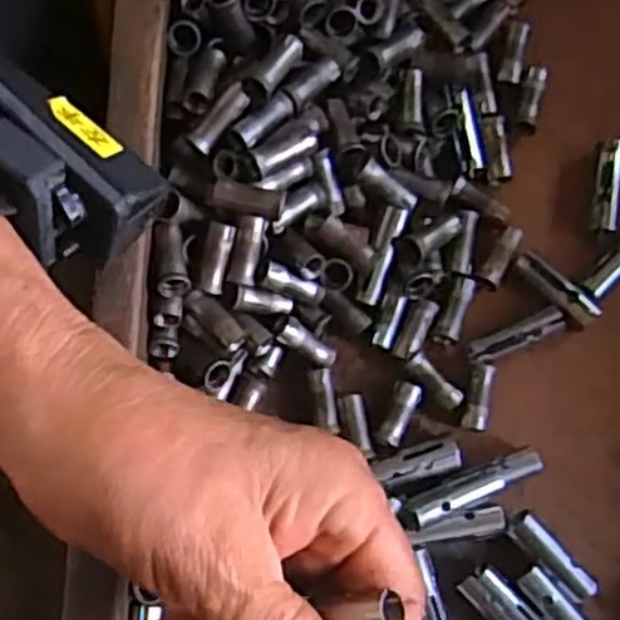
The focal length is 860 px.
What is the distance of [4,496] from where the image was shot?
312mm

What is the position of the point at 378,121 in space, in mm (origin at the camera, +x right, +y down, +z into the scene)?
(25, -70, 339)

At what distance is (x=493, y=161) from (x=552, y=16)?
67mm

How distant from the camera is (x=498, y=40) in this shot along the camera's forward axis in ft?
1.168

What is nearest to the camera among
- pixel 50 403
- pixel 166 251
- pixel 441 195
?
pixel 50 403

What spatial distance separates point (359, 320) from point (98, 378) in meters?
0.140

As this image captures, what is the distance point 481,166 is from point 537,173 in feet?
0.079

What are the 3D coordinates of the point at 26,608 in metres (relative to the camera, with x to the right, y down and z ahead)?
(-0.108, 0.113, 0.309)

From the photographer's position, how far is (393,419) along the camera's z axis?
1.052ft

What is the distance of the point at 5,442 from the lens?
215mm

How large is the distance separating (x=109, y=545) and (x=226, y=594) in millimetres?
31

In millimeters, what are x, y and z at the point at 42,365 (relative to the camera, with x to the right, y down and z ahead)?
(-67, 14, 209)

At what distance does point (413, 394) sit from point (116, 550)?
0.494ft

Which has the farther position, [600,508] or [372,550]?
[600,508]

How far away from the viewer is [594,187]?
353 mm

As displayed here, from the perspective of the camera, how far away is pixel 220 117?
1.015 ft

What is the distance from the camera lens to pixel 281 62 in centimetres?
31.7

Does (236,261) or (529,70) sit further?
(529,70)

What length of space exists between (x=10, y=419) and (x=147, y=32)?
15.5 cm

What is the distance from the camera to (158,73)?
302 millimetres

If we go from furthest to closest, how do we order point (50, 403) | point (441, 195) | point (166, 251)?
point (441, 195) > point (166, 251) > point (50, 403)

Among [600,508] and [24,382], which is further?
[600,508]

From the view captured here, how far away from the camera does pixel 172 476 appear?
0.659 feet
